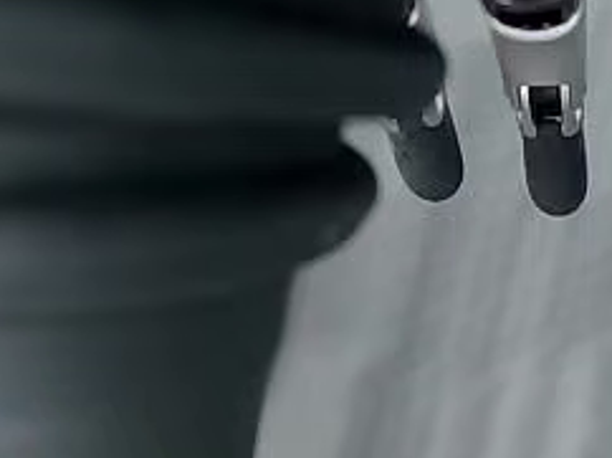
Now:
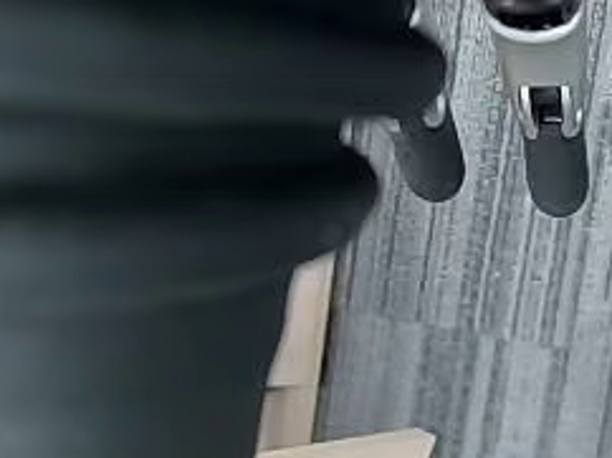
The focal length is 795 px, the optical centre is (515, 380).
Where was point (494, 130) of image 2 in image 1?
hidden
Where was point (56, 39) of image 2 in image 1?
on the gripper
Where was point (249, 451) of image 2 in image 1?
on the gripper
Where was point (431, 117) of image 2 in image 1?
on the gripper
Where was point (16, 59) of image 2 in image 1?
on the gripper
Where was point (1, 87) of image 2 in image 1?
on the gripper
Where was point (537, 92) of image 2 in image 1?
on the gripper
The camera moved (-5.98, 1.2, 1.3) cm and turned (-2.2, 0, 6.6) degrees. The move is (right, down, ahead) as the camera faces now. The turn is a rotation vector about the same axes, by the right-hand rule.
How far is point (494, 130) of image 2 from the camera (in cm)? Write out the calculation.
In image 1: hidden, so can't triangulate
Depth by eye ≈ 63.9 cm
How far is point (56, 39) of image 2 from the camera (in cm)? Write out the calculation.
In image 1: it moves with the camera, so can't triangulate
Depth by eye ≈ 4.4 cm
